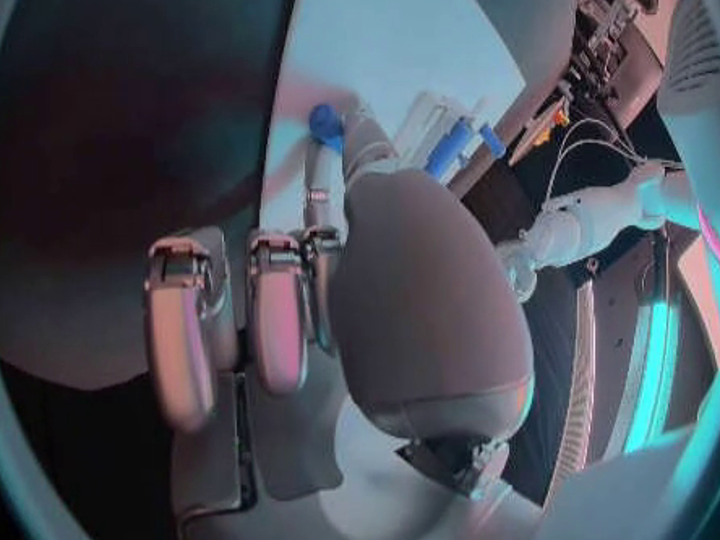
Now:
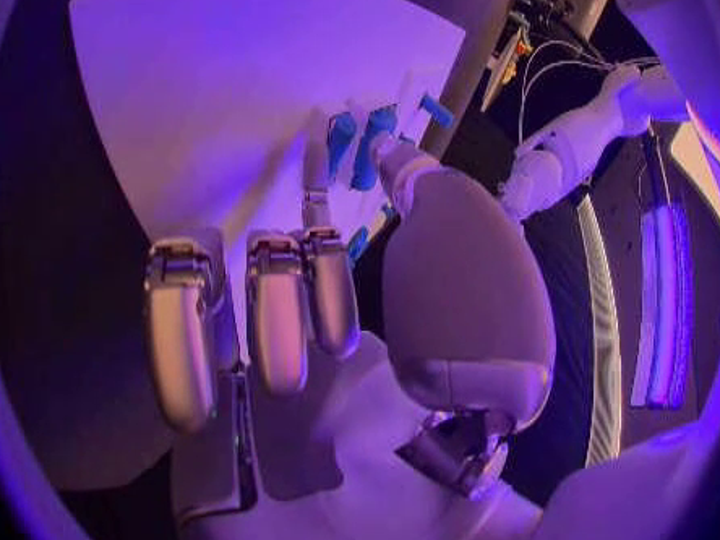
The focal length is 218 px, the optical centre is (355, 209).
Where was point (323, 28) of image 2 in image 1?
[456, 34]
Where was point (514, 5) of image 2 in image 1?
[566, 74]
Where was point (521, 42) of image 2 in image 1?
[560, 112]
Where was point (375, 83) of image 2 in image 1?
[462, 96]
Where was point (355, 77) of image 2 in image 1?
[455, 83]
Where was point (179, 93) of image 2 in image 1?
[367, 15]
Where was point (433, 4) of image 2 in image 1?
[515, 51]
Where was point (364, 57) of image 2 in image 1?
[465, 71]
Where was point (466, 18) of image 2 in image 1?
[529, 72]
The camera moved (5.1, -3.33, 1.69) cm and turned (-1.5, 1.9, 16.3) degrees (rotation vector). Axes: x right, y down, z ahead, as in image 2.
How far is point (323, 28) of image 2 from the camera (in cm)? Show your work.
Same point in image 1: (456, 34)
Lens distortion: too large to triangulate
Estimated depth: about 10.1 cm
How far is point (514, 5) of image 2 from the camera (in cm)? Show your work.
Same point in image 1: (566, 74)
Lens distortion: too large to triangulate
Estimated depth: about 44.2 cm
